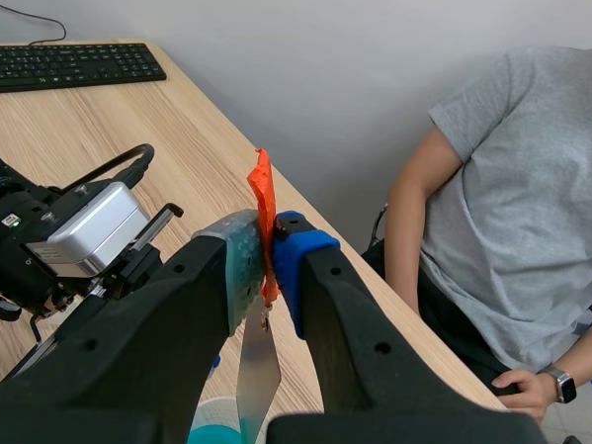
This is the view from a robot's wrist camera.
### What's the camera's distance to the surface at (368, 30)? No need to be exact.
80 cm

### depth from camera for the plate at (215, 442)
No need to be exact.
35 cm

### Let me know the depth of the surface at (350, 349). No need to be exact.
7 cm

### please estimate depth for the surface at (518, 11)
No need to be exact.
76 cm

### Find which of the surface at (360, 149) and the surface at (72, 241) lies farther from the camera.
the surface at (360, 149)

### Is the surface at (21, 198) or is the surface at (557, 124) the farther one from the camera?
the surface at (557, 124)

